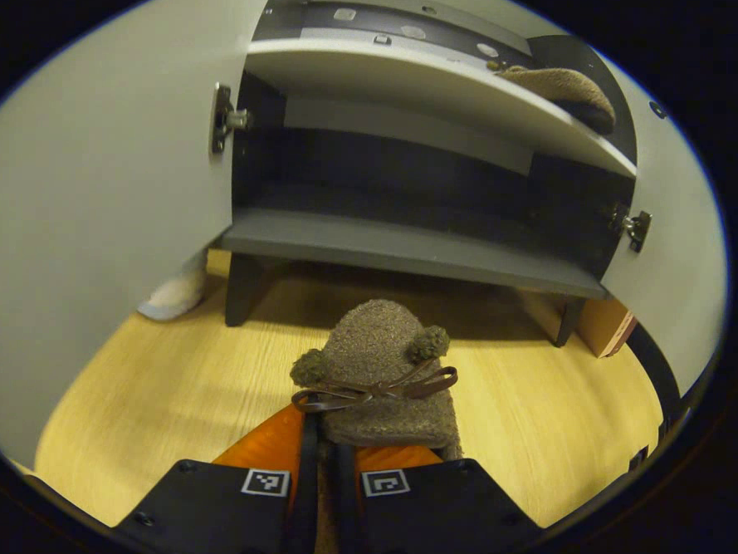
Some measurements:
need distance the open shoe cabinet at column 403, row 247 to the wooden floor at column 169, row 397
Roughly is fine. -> It's about 10 inches.
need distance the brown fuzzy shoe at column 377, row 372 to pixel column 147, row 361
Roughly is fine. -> It's about 9 inches.
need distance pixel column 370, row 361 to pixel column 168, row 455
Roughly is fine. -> It's about 7 inches.
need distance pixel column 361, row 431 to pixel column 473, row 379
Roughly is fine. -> It's about 8 inches.
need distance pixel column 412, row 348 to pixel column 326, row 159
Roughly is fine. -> It's about 13 inches.
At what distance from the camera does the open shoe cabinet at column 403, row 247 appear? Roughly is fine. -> 9 inches, roughly.
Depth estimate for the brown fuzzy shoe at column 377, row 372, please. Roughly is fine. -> About 5 inches.
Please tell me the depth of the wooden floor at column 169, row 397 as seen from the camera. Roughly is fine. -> About 6 inches.
